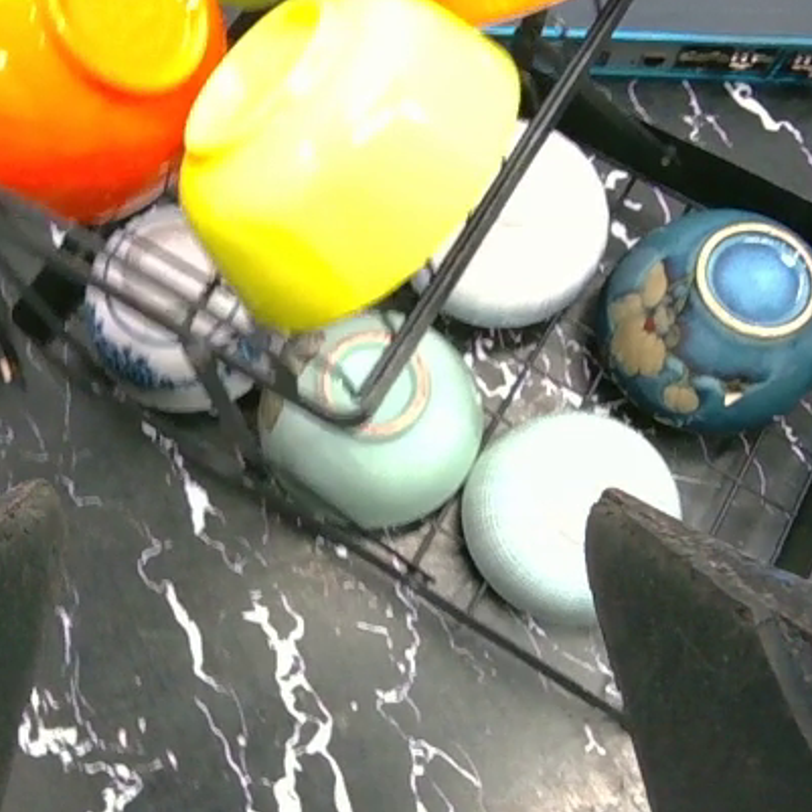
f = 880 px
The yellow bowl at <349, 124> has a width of 9.5cm.
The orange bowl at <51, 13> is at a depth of 24.1cm.
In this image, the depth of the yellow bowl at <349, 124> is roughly 22.7cm.
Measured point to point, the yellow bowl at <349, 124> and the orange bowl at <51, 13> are 9.1cm apart.
